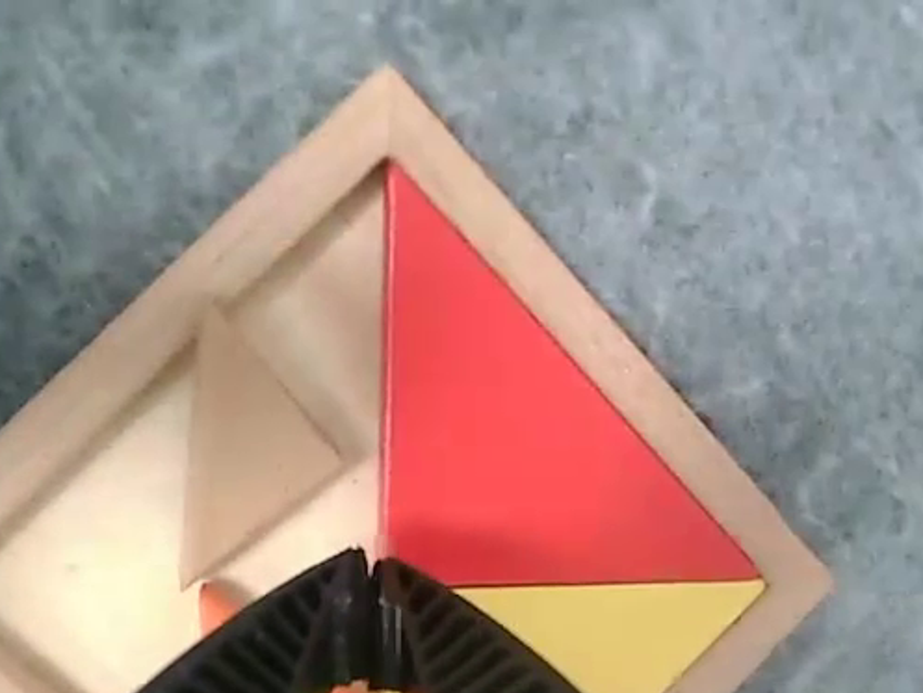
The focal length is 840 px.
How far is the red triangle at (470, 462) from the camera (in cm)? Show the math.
Real span ≈ 4.4 cm
Edges: (383, 539), (579, 366)
Apparent span = √((579 − 383)² + (539 − 366)²) = 261 px
Distance = focal length × real span ÷ apparent span = 840 × 4.4 ÷ 261 = 14.2 cm
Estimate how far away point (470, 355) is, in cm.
14.0
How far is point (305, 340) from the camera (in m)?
0.139
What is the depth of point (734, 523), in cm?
14.8
